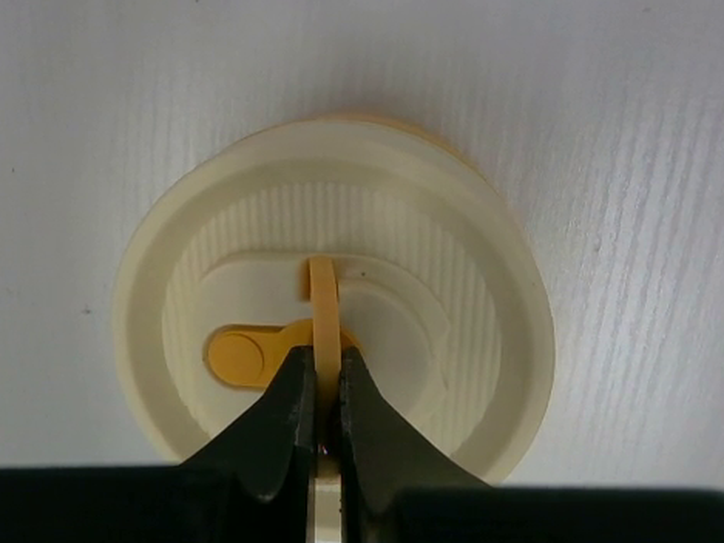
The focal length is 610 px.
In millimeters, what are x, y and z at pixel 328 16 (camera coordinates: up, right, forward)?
(79, -11, 187)

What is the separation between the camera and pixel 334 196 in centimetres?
15.0

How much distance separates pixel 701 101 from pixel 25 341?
258 millimetres

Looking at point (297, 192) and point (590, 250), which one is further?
point (590, 250)

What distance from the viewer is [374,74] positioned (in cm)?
19.2

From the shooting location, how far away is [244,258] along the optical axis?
155 mm

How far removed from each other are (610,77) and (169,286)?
0.471ft

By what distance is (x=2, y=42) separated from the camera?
199 millimetres

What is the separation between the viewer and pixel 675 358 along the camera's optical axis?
21.4 centimetres

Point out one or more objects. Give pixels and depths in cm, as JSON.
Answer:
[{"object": "ribbed cream lid", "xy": [437, 267], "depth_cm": 15.6}]

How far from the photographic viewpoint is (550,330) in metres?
0.160

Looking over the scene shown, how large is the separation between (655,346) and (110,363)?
20.5 centimetres

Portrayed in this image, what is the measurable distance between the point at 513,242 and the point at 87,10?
15.6cm

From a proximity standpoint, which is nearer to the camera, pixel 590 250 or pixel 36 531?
pixel 36 531

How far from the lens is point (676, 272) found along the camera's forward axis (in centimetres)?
20.4

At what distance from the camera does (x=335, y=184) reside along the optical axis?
149 millimetres

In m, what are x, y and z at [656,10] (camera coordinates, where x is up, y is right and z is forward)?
(0.075, 0.084, 0.179)

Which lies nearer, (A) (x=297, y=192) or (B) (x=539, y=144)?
(A) (x=297, y=192)
